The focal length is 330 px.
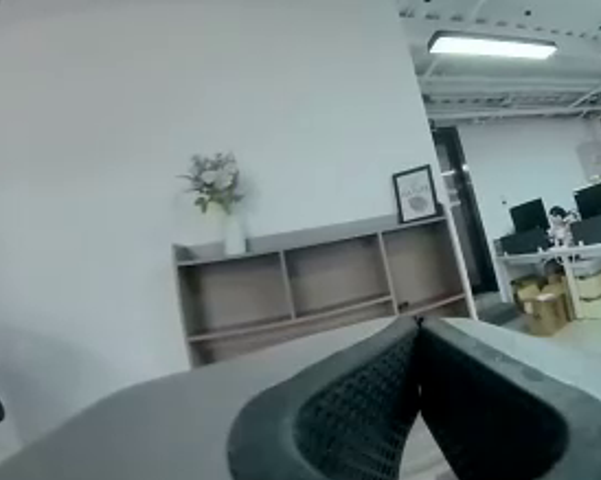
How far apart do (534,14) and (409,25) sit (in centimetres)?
131.0

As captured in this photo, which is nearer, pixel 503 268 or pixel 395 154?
pixel 395 154

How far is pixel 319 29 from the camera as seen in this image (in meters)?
1.30

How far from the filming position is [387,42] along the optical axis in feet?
4.31

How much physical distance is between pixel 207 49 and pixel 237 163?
1.700 feet

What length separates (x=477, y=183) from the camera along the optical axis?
3.85 m

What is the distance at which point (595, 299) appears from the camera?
2.54m

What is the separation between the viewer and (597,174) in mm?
3950

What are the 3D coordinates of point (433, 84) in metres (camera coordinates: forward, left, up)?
(3.287, -1.451, 1.774)

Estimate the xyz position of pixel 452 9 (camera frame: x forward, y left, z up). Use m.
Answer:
(2.107, -1.166, 1.909)

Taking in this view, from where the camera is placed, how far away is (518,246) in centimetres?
347.8

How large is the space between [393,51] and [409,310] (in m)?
1.13

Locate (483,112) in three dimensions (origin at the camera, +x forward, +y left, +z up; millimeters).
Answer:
(3759, -2417, 1686)

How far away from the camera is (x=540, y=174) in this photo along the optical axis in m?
3.90

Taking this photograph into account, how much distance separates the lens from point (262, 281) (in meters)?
1.19

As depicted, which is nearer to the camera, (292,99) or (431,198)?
(431,198)

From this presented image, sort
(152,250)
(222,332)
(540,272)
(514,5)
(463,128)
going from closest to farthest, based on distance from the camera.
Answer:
(222,332)
(152,250)
(514,5)
(540,272)
(463,128)

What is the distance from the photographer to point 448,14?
85.38 inches

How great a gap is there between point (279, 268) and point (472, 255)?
360.6 cm

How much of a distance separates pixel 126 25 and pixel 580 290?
4216 mm

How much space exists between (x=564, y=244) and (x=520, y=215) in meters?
0.78

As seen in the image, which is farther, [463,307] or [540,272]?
[540,272]

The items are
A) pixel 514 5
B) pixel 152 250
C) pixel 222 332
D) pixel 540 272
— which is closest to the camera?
pixel 222 332
